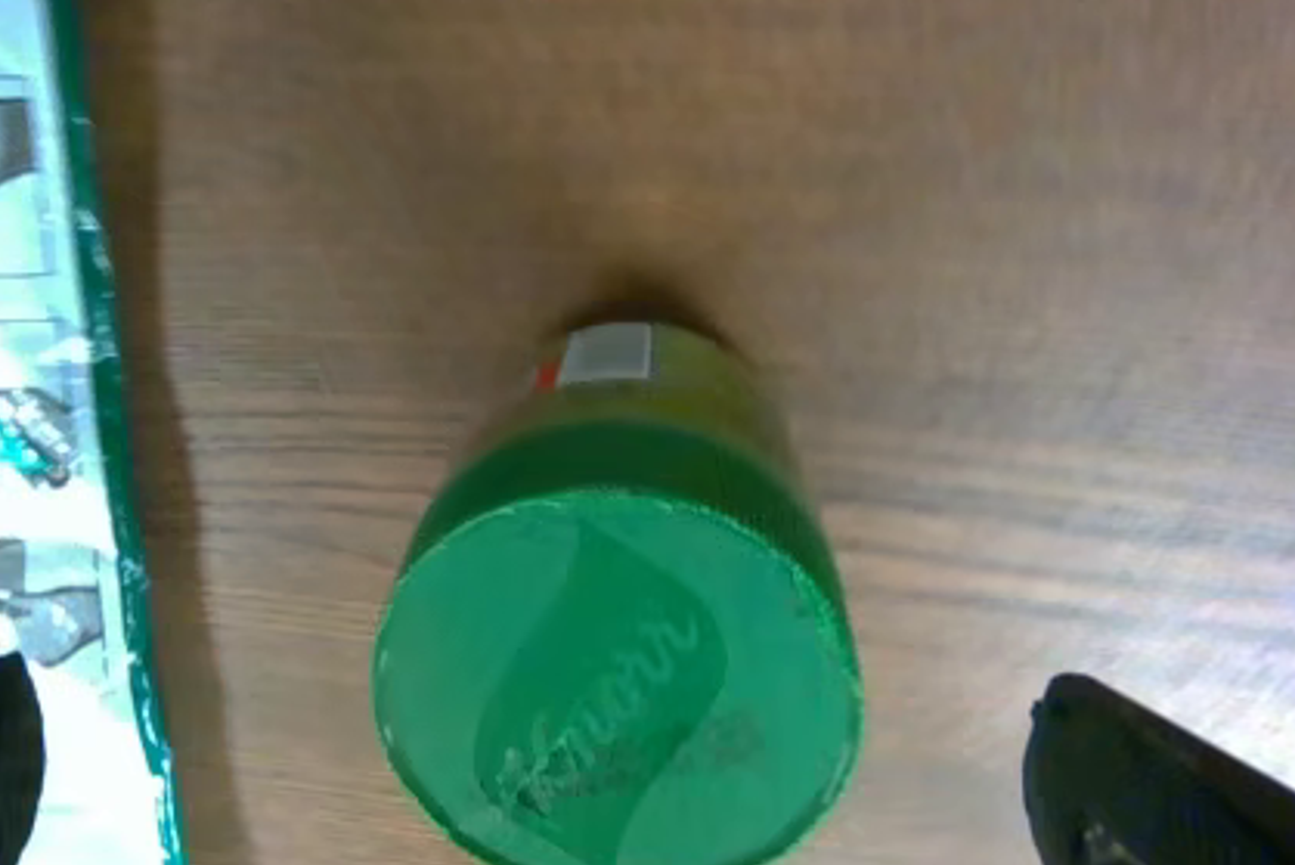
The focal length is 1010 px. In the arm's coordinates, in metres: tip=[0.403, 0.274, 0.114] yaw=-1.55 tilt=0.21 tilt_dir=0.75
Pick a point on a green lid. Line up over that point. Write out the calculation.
Green lid: pixel (618, 683)
Where the gripper would land: (549, 557)
Error right in the picture ≈ 0.009 m
Error up in the picture ≈ -0.017 m
Picture right, in the arm's axes = (cos(yaw), sin(yaw)) = (cos(-1.55), sin(-1.55)) = (0.021, -1.000)
Picture up, in the arm's axes = (-sin(yaw), cos(yaw)) = (1.000, 0.021)
Move = error right × picture right + error up × picture up = 0.009 × (0.021, -1.000) + (-0.017) × (1.000, 0.021) = (-0.017, -0.009) m
Target = tip + move = (0.403, 0.274) + (-0.017, -0.009) = (0.386, 0.265) m
Length of the move = √((-0.017)² + (-0.009)²) = 0.019 m
Lined up before moving (within 0.02 m)? 0.019 < 0.02, so yes
